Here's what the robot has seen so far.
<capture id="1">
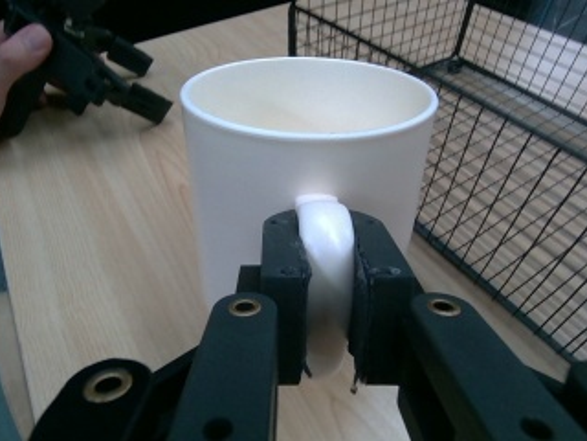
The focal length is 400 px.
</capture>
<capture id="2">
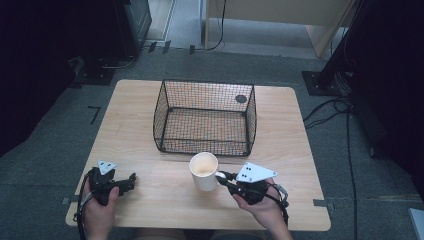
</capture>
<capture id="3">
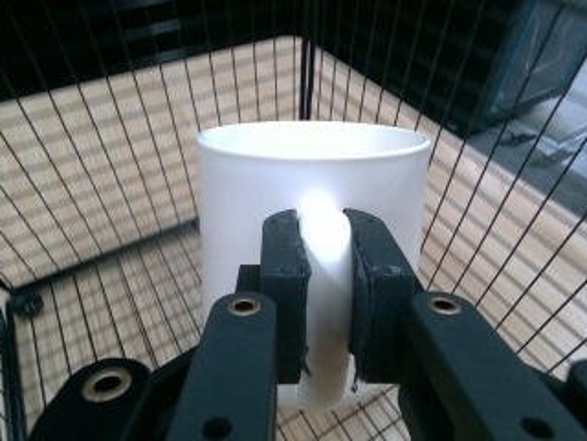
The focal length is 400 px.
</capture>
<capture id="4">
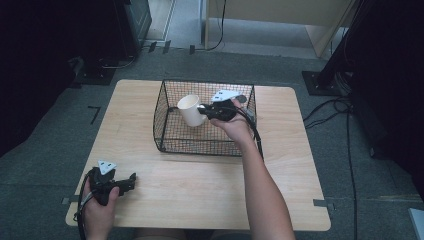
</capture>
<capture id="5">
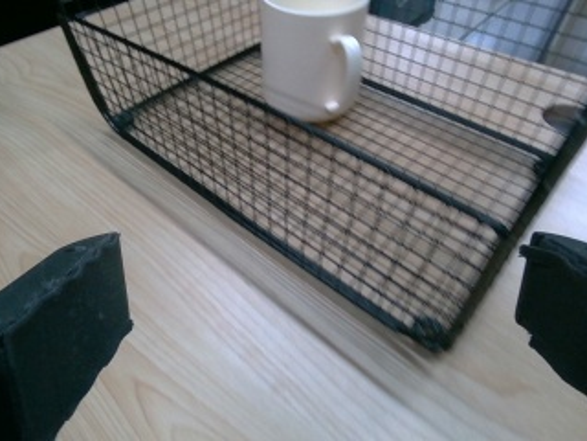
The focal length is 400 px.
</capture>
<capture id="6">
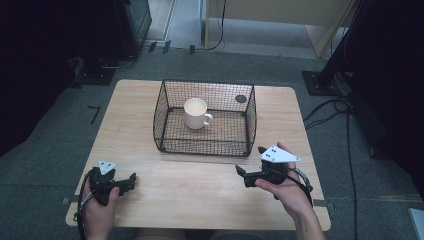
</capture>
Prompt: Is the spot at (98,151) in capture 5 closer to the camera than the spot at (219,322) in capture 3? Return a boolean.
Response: False

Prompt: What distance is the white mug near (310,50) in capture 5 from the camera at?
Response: 11.2 inches

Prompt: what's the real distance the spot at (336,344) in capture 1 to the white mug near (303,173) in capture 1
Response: 1.6 inches

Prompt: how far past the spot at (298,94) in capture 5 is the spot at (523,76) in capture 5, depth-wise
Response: 3.3 inches

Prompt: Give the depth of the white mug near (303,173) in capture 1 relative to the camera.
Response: 3.8 inches

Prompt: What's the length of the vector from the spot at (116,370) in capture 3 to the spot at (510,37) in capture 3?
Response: 52.9 inches

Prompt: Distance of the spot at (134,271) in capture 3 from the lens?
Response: 9.5 inches

